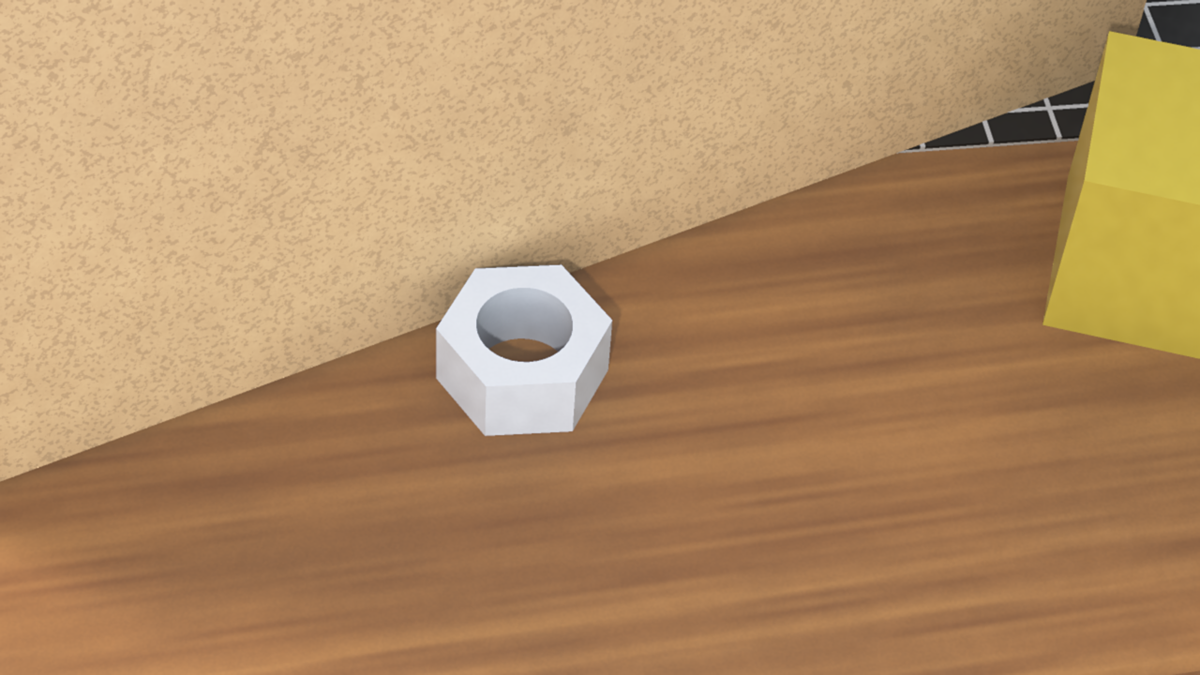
Is the nut at column 528, row 315 more distant from the camera than 9.3 inches?
(A) No
(B) Yes
B
What's the camera's distance to the surface at column 1126, row 417?
(A) 33 inches
(B) 21 inches
(C) 51 inches
B
Need the farther of the surface at column 664, row 175 and the surface at column 271, row 77 from the camera.
(A) the surface at column 664, row 175
(B) the surface at column 271, row 77
A
Range to the surface at column 1095, row 313?
(A) 32 inches
(B) 49 inches
(C) 22 inches
(D) 74 inches
C
Say the depth of the surface at column 770, row 195.
(A) 22 inches
(B) 79 inches
(C) 42 inches
(D) 12 inches
A
